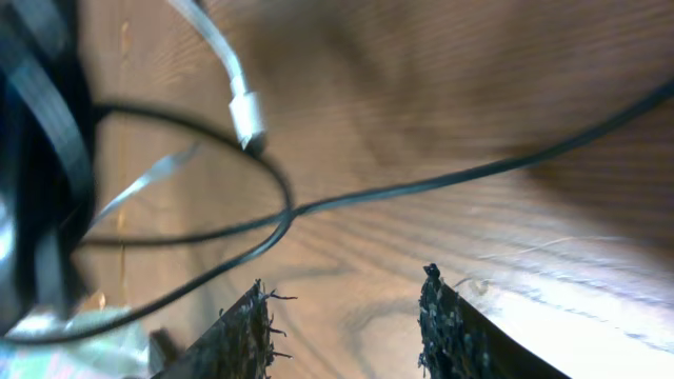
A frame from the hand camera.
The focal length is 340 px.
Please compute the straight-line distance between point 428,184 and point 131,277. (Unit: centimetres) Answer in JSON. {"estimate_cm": 81.1}
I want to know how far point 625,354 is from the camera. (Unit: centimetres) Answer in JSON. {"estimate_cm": 11.0}
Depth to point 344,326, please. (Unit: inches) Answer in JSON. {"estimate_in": 8.4}
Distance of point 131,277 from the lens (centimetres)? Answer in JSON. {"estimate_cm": 76.8}
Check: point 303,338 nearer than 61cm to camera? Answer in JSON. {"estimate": true}
